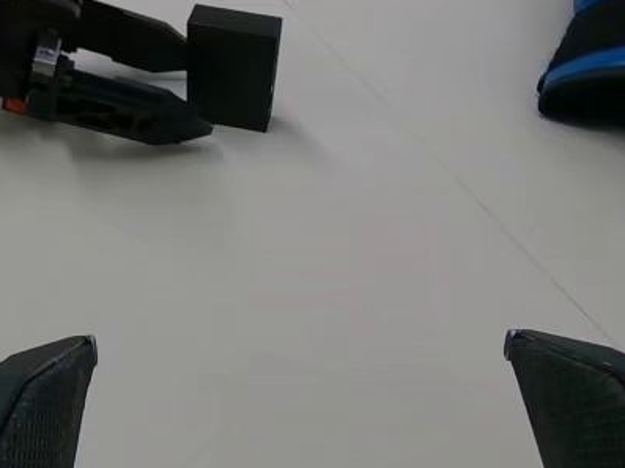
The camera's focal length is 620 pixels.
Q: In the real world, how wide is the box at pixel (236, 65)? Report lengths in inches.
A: 1.7 in
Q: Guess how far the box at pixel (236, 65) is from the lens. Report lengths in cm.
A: 29.7 cm
